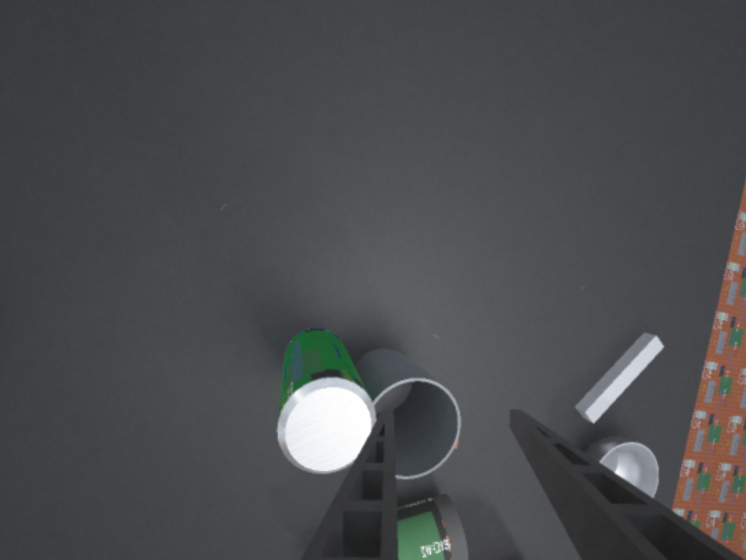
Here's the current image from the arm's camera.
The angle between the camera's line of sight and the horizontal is 77 degrees.
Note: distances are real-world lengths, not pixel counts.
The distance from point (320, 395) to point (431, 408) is 142 mm.
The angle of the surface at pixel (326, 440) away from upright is 90 degrees.
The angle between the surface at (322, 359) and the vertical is 0 degrees.
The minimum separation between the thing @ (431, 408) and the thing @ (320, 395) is 5 mm.
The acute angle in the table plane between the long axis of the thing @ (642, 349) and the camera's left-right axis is 41 degrees.
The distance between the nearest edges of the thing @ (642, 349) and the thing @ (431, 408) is 188 mm.
